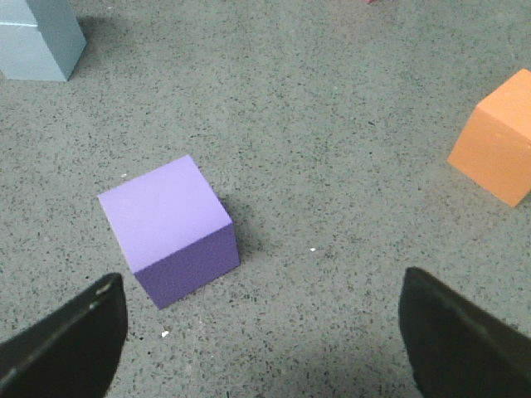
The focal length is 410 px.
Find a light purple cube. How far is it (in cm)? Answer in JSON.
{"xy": [170, 223], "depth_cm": 23.6}
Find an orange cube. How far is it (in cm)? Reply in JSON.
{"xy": [491, 152], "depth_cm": 29.3}
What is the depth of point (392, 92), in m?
0.377
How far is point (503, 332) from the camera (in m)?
0.082
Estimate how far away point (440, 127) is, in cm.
35.2
